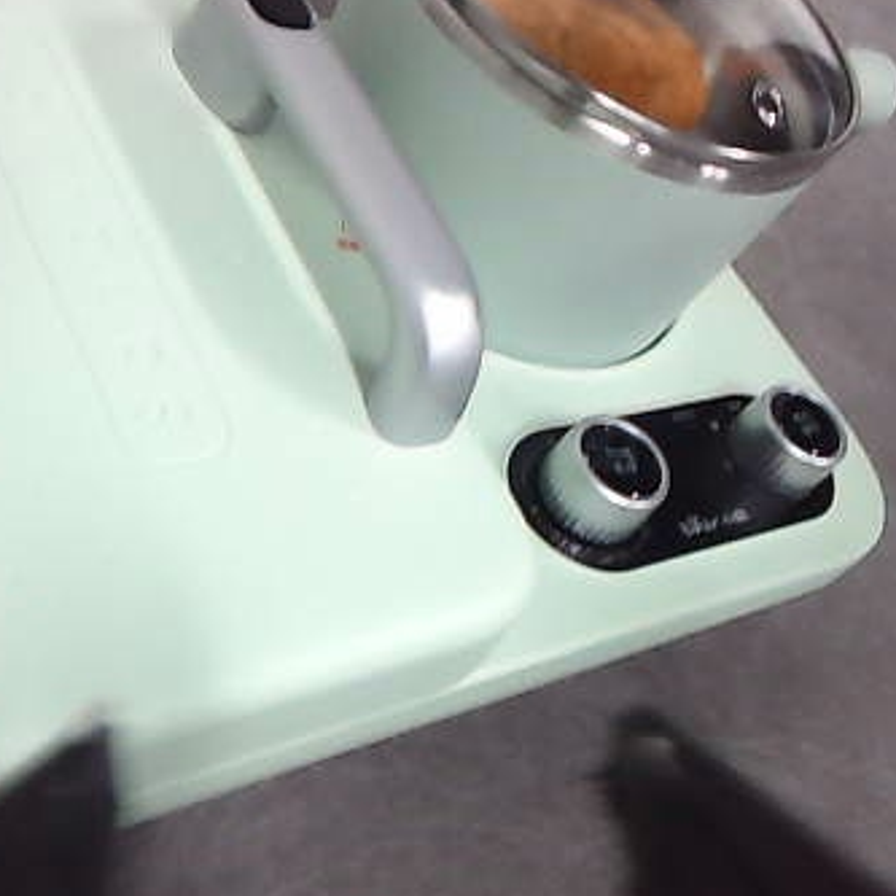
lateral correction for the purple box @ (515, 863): not visible
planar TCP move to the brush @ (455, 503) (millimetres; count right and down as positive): not visible
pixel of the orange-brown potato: (579, 36)
